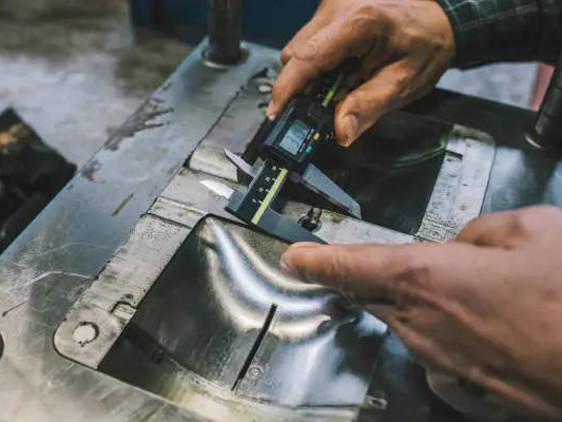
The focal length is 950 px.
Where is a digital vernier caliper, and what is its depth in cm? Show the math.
Position in the image: (289, 164)
Edges: (257, 227), (344, 69)
Span in pixels = √((344 - 257)² + (227 - 69)²) = 180 px
True span ≈ 11.5 cm
Distance from the camera = focal length · true span / span in pixels = 950 · 11.5 / 180 = 60.7 cm
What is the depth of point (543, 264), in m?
0.483
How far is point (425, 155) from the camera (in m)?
0.686
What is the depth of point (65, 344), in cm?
53.4
